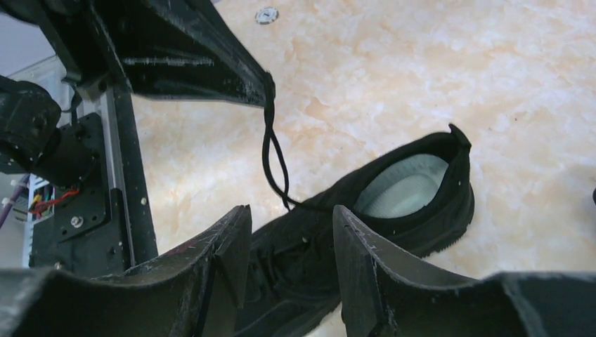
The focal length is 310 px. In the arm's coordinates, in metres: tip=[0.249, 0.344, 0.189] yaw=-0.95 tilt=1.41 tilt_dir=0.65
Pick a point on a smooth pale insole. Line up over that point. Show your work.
Smooth pale insole: pixel (402, 189)
Spot straight below the gripper: (311, 254)
Offset right in the image ≈ 0.077 m
Offset up in the image ≈ 0.063 m
Image right, in the arm's axes = (cos(yaw), sin(yaw)) = (cos(-0.95), sin(-0.95)) = (0.582, -0.813)
Image up, in the arm's axes = (-sin(yaw), cos(yaw)) = (0.813, 0.582)
Move = offset right × image right + offset up × image up = 0.077 × (0.582, -0.813) + 0.063 × (0.813, 0.582) = (0.096, -0.026) m
New position = tip + move = (0.249, 0.344) + (0.096, -0.026) = (0.345, 0.318) m
Distance to move = √(0.096² + (-0.026)²) = 0.099 m
Lined up before the move (within 0.02 m)? 0.099 ≥ 0.02, so no
